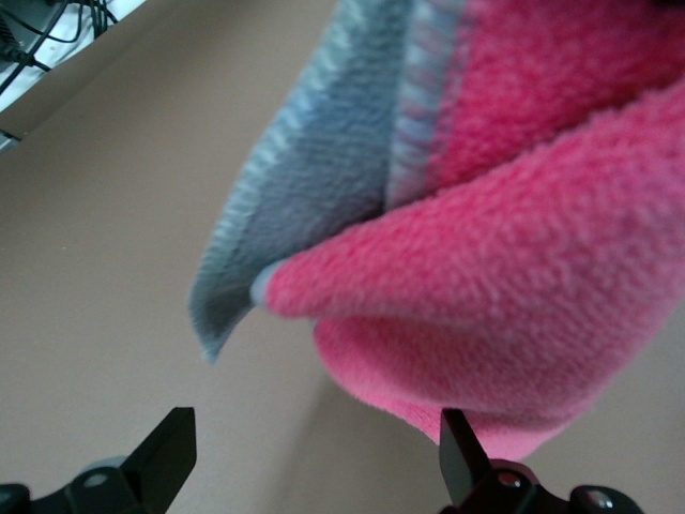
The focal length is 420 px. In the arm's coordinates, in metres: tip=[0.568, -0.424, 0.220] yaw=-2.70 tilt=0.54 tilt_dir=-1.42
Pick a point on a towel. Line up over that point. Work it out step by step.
Towel: pixel (488, 277)
Where the gripper would land: (292, 436)
Gap right in the image ≈ 0.023 m
Gap up in the image ≈ 0.019 m
Image right, in the arm's axes = (cos(yaw), sin(yaw)) = (cos(-2.70), sin(-2.70)) = (-0.904, -0.427)
Image up, in the arm's axes = (-sin(yaw), cos(yaw)) = (0.427, -0.904)
Move = gap right × image right + gap up × image up = 0.023 × (-0.904, -0.427) + 0.019 × (0.427, -0.904) = (-0.013, -0.027) m
Goal = tip + move = (0.568, -0.424) + (-0.013, -0.027) = (0.555, -0.451) m
Distance to move = √((-0.013)² + (-0.027)²) = 0.030 m
Lined up to begin with (within 0.02 m)? 0.030 ≥ 0.02, so no
